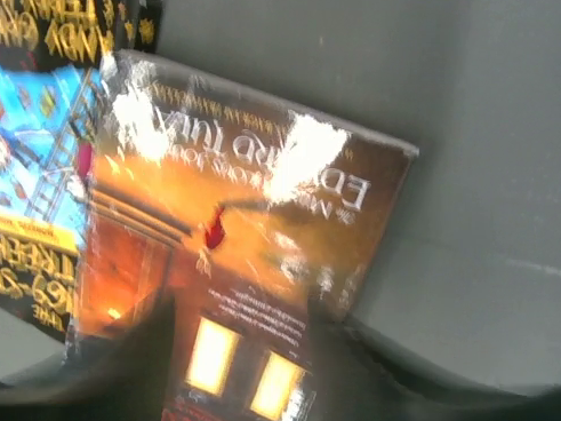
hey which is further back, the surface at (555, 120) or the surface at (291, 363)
the surface at (291, 363)

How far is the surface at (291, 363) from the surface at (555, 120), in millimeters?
139 mm

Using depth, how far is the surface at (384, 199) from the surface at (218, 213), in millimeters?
69 mm

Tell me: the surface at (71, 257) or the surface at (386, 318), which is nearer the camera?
the surface at (386, 318)

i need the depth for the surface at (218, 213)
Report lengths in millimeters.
193 mm

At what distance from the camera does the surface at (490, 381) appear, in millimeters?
182 mm

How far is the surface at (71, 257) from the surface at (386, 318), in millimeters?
169 mm

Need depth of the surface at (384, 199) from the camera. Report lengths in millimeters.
171 mm

